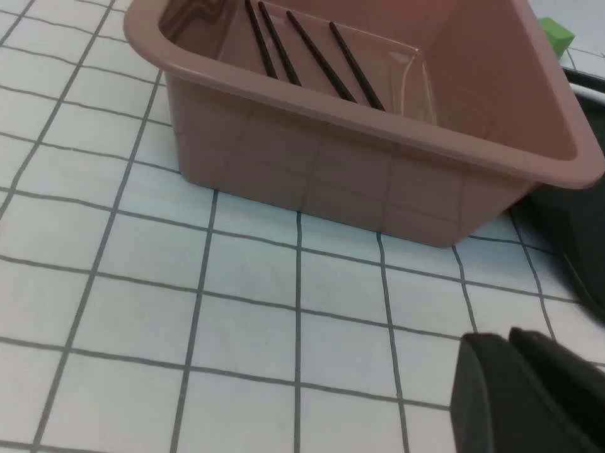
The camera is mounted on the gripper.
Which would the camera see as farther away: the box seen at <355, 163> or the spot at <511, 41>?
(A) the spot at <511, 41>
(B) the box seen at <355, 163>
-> (A) the spot at <511, 41>
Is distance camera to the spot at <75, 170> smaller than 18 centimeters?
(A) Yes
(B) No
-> (B) No
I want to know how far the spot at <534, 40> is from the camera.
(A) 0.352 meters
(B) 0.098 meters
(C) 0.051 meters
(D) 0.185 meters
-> (A) 0.352 meters
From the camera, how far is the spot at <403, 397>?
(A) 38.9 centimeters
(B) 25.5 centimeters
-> (B) 25.5 centimeters
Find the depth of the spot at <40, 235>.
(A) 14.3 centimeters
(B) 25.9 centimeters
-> (B) 25.9 centimeters
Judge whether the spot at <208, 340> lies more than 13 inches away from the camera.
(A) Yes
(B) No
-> (B) No
